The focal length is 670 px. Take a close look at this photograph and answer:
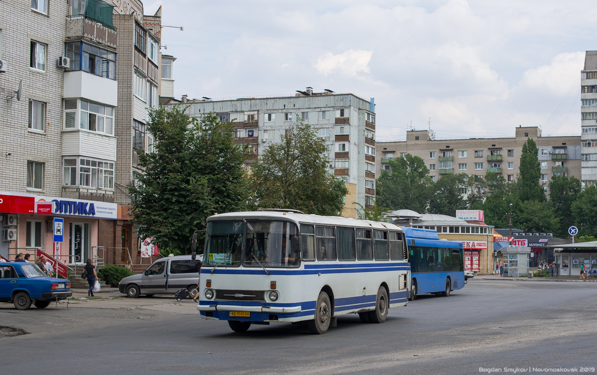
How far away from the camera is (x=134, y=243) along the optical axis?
41.4 m

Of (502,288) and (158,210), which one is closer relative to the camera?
(158,210)

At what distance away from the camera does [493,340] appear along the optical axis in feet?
46.2

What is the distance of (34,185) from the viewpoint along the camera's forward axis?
109 ft

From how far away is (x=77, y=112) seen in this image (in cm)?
3491

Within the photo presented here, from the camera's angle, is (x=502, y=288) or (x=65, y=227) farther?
(x=502, y=288)

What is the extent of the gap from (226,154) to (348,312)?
1646 centimetres

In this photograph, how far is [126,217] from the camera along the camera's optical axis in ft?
129

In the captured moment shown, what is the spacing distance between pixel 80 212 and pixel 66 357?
2355 cm

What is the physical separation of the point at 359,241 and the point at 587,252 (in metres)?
51.0

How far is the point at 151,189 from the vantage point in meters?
31.4

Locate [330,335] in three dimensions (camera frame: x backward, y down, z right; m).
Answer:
(-15.23, 3.37, 0.73)

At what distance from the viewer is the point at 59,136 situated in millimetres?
34469

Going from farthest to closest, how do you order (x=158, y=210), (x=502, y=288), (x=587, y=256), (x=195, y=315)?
(x=587, y=256)
(x=502, y=288)
(x=158, y=210)
(x=195, y=315)

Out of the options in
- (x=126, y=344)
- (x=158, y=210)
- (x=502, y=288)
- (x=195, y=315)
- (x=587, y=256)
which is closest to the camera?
(x=126, y=344)

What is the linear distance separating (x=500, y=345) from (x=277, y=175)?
3429 cm

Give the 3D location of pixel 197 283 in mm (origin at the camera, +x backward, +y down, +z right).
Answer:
(-27609, 3941, -4146)

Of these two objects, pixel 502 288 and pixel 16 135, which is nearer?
pixel 16 135

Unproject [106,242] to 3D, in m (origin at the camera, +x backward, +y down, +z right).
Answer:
(-38.28, 3.14, -10.97)

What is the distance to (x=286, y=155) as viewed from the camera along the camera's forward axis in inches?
1841

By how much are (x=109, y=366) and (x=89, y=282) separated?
18450mm

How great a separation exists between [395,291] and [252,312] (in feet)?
22.3

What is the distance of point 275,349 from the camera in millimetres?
12711
